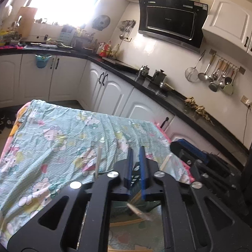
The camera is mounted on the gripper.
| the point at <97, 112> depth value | 50.5 inches |
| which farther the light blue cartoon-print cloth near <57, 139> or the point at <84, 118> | the point at <84, 118> |
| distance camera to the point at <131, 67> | 46.9 inches |
